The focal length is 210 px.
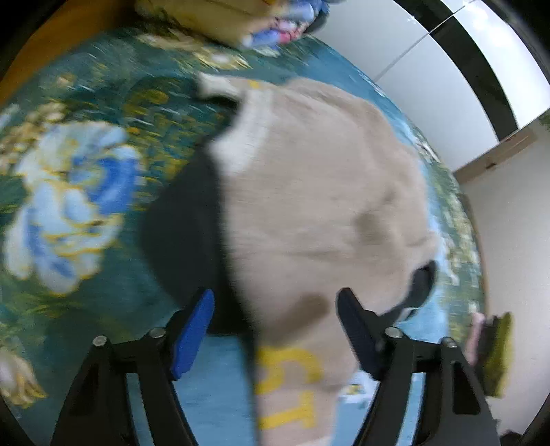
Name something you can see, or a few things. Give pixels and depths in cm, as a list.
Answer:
- beige sweater (309,212): 17.7 cm

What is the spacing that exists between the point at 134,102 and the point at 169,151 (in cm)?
9.3

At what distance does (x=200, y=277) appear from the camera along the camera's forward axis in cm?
14.8

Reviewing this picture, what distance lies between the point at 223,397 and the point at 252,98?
0.940ft

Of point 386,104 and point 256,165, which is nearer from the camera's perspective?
point 256,165

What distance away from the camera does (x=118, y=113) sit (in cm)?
15.3

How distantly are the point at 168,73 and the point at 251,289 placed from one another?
0.289 m

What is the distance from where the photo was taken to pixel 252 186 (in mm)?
163

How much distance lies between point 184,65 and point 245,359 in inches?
14.72

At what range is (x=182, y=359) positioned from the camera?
0.204 ft

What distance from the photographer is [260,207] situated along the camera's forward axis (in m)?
0.162

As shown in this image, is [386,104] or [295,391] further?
[386,104]

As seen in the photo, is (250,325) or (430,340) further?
(430,340)

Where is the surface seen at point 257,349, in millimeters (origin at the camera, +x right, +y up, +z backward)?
(-14, -96, -157)

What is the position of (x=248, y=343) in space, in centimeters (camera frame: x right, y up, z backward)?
(-2.1, -9.2, -16.0)

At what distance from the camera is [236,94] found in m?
0.202

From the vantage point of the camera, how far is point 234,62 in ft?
0.854

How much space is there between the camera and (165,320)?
0.136 metres
